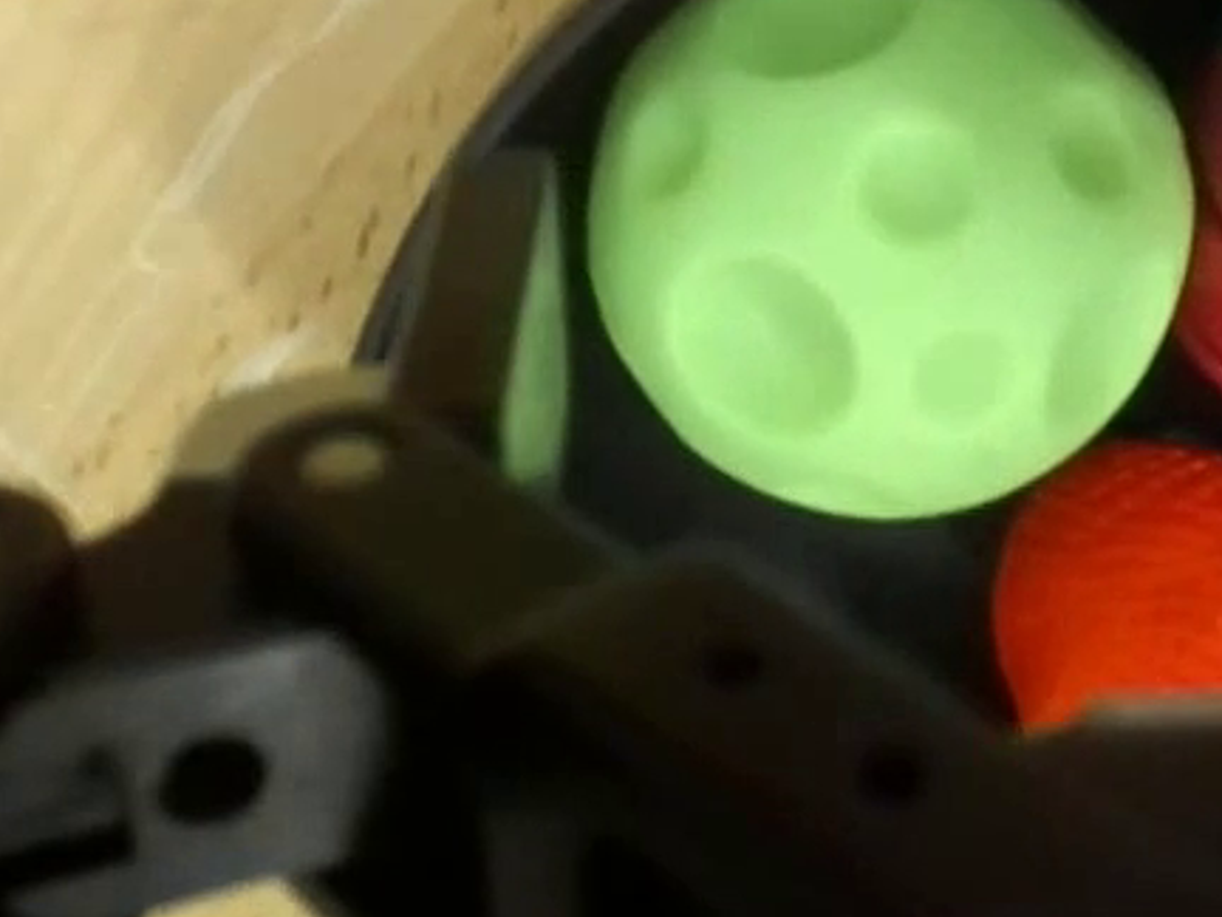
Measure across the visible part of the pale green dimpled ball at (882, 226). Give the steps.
True span ≈ 6.2 cm
Edge pixels: (673, 436), (1091, 18)
Span in the image = √((1091 − 673)² + (436 − 18)²) = 591 px
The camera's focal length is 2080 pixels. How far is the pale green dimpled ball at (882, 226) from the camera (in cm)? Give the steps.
Depth = focal length × true span / span in the image = 2080 × 6.2 / 591 = 21.8 cm
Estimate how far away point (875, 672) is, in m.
0.086
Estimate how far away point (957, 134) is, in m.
0.201
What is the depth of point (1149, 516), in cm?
25.6
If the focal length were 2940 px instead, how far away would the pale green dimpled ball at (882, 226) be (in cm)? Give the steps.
Depth = focal length × true span / span in the image = 2940 × 6.2 / 591 = 30.8 cm
